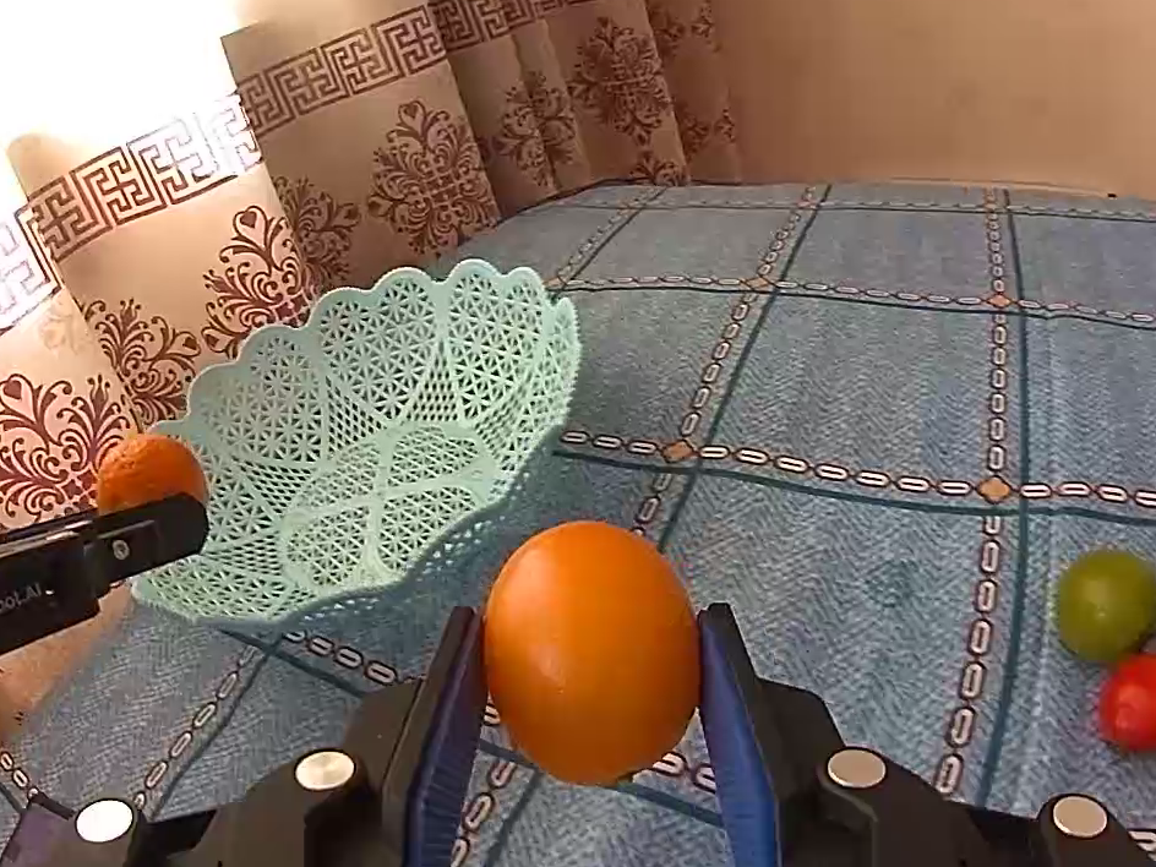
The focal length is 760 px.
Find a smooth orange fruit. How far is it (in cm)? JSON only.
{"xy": [587, 619], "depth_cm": 10.6}
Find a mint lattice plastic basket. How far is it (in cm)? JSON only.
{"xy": [349, 436], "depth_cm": 36.8}
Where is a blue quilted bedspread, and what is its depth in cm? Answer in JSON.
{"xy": [873, 408], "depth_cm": 29.6}
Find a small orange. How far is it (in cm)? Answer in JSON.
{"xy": [138, 469], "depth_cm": 19.9}
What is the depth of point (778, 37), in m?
0.968
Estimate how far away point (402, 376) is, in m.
0.375
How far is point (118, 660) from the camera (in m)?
0.276
